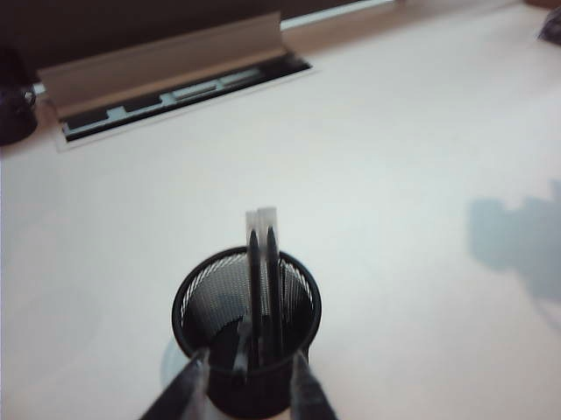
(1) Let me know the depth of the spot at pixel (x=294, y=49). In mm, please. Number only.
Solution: 682
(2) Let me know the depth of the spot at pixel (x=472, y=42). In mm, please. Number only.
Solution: 700
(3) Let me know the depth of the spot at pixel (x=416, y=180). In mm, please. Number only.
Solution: 461
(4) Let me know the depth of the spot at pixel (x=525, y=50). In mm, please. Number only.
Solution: 682
